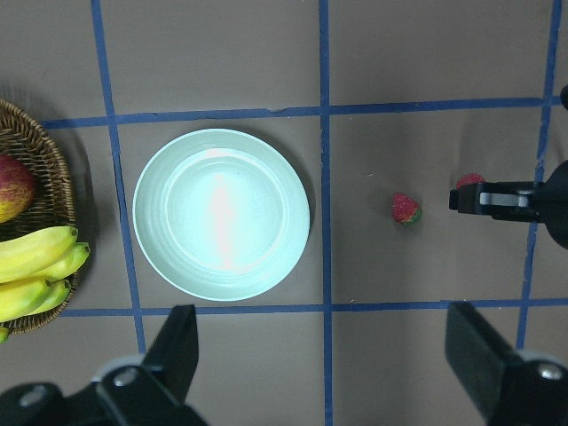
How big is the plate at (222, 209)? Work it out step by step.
True size ≈ 19.6 cm
Edges: (133, 214), (309, 214)
Size in pixels = 309 - 133 = 176 px
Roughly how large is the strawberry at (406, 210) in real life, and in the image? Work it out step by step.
True size ≈ 3.2 cm
Edges: (406, 195), (406, 224)
Size in pixels = 224 - 195 = 29 px
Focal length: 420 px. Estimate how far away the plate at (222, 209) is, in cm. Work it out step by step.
Distance = focal length * true size / size in pixels = 420 * 19.6 / 176 = 46.8 cm
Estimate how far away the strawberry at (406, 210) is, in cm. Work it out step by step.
Distance = focal length * true size / size in pixels = 420 * 3.2 / 29 = 46.3 cm
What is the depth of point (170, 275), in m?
0.481
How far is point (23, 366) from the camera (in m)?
0.545
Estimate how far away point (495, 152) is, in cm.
45.9
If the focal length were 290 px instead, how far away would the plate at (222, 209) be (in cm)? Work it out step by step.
Distance = focal length * true size / size in pixels = 290 * 19.6 / 176 = 32.3 cm
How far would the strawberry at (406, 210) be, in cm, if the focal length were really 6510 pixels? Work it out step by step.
Distance = focal length * true size / size in pixels = 6510 * 3.2 / 29 = 718.3 cm
